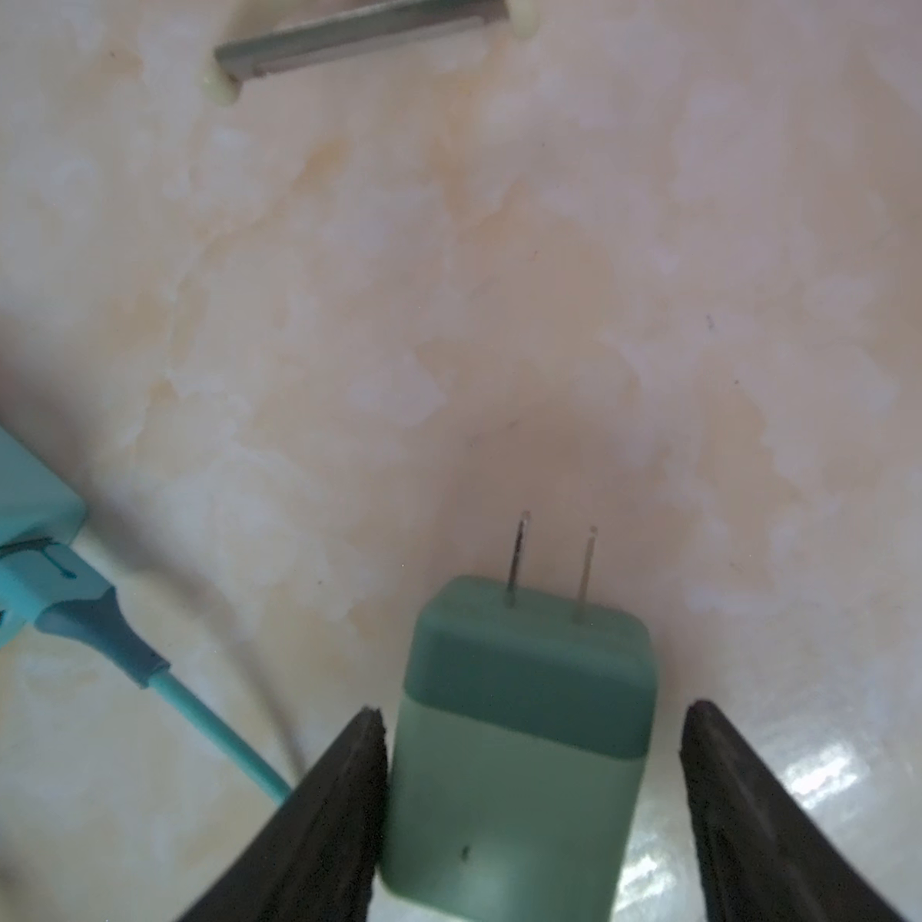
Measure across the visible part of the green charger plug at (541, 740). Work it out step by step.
Physical size ≈ 3.9 cm
Endpoints: (398, 716), (645, 759)
Apparent size = √((645 - 398)² + (759 - 716)²) = 251 px
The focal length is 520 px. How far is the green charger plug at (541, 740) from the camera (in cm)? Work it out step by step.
Depth = focal length · physical size / apparent size = 520 · 3.9 / 251 = 8.1 cm
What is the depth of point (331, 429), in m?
0.11
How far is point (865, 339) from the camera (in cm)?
10.2
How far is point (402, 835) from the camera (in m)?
0.08
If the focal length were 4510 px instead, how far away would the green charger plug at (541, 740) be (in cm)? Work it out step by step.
Depth = focal length · physical size / apparent size = 4510 · 3.9 / 251 = 70.1 cm
